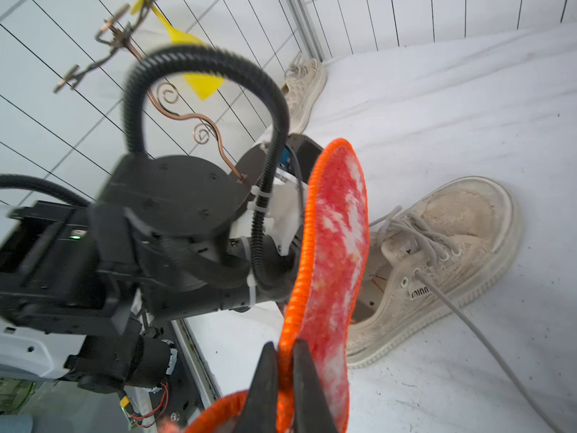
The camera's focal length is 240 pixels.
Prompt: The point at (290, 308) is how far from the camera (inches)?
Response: 3.8 inches

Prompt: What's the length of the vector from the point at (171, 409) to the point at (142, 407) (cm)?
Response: 7.2 centimetres

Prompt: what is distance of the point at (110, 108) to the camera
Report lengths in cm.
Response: 50.2 centimetres

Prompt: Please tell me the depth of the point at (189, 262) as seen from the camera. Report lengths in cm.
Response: 12.7 centimetres

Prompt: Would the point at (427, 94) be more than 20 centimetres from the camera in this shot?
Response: yes

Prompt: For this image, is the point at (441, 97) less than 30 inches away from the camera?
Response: yes

